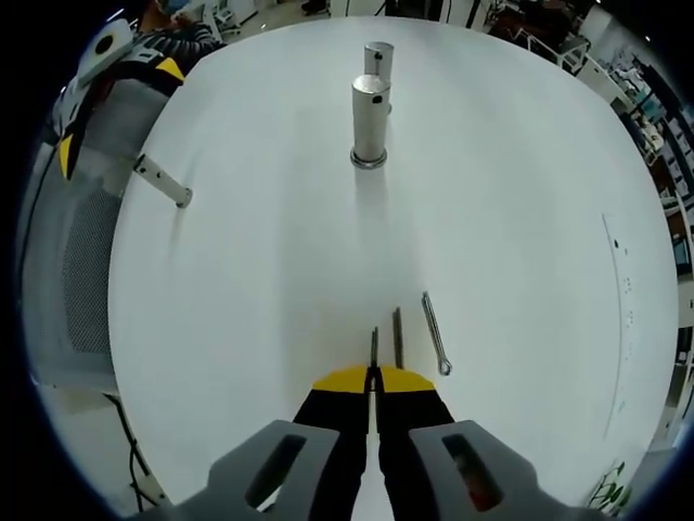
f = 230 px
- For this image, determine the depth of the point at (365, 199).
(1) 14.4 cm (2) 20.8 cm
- (1)
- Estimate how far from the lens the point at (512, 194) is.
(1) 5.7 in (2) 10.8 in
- (1)
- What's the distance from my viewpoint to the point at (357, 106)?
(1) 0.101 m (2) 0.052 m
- (1)
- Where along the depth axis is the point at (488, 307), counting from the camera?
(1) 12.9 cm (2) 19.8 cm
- (1)
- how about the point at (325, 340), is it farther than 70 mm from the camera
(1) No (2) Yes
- (2)
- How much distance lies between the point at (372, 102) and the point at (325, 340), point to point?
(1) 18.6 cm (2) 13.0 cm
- (2)
